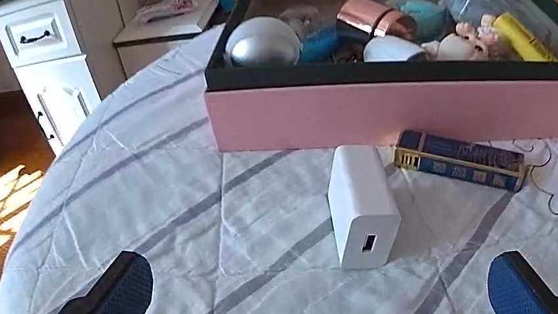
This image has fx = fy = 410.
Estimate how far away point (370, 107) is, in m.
0.24
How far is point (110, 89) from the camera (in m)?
1.11
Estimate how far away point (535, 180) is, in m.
0.22
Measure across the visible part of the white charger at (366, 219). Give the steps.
True span ≈ 6.1 cm
Endpoints: (353, 146), (375, 268)
Apparent span = √((375 − 353)² + (268 − 146)²) = 124 px
